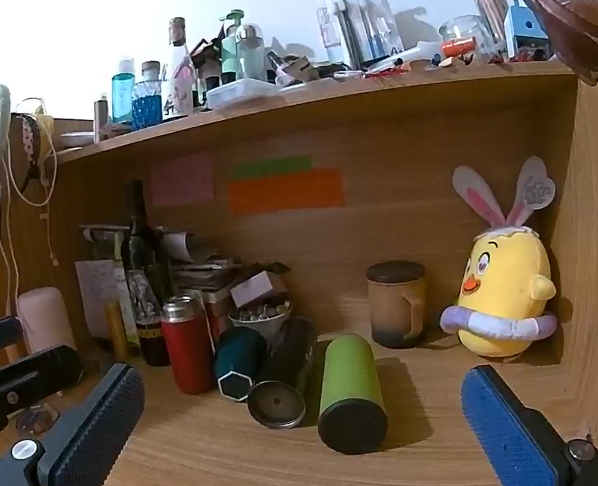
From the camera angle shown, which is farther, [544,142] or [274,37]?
[274,37]

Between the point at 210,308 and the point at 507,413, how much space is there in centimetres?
56.1

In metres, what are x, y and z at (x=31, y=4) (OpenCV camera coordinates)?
(-0.858, -0.788, 0.799)

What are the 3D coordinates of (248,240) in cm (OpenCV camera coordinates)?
(-9.2, -0.5, 68.6)

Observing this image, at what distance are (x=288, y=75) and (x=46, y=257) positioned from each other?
0.497 metres

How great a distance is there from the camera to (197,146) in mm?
608

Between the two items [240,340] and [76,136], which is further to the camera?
[76,136]

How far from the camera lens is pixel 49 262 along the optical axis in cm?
55.4

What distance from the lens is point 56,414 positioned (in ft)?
1.323

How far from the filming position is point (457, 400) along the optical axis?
1.266ft

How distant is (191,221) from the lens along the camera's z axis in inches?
28.30

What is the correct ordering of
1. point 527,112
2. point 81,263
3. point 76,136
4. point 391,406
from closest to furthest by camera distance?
1. point 391,406
2. point 527,112
3. point 76,136
4. point 81,263

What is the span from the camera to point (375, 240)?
2.017 ft

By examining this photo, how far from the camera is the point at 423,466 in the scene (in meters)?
0.288

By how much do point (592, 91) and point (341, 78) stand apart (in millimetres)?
268

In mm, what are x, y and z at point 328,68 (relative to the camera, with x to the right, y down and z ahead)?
(33, -200, 397)

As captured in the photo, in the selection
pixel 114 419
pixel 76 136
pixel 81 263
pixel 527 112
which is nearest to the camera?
pixel 114 419

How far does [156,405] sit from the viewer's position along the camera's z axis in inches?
17.50

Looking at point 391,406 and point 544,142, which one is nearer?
point 391,406

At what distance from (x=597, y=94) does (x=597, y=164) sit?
0.070m

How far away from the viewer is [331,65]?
1.307 ft

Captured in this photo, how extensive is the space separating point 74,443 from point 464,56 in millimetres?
439

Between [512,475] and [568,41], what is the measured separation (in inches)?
9.42
